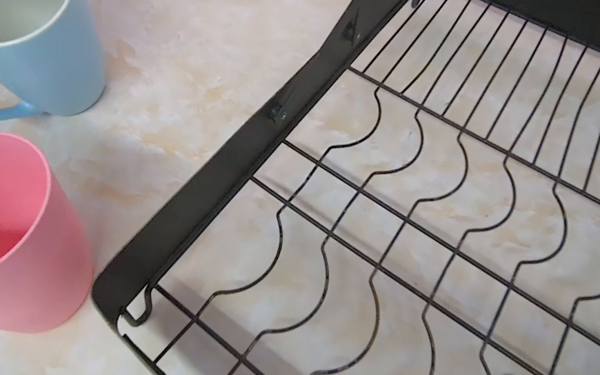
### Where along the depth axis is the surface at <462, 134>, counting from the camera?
about 35.4 cm

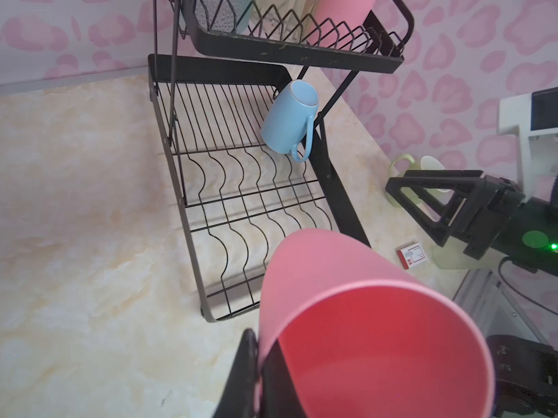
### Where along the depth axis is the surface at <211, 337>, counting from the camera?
about 31.8 cm

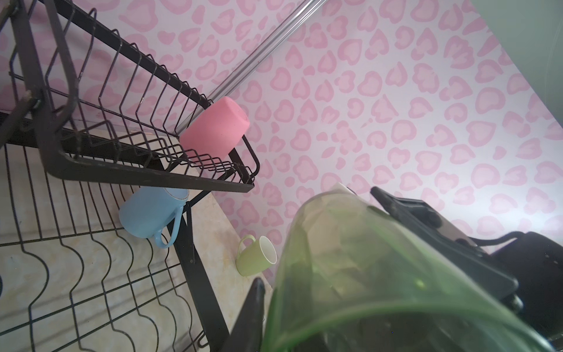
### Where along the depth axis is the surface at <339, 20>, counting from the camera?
about 60.8 cm

